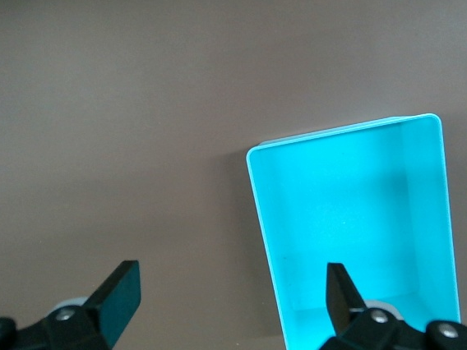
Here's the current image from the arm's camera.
right shift needed to reach the turquoise bin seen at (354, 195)? Yes or no?
yes
What is the forward (approach-axis) distance from the jaw tips to the turquoise bin? Tell me briefly.
Approx. 0.337m.
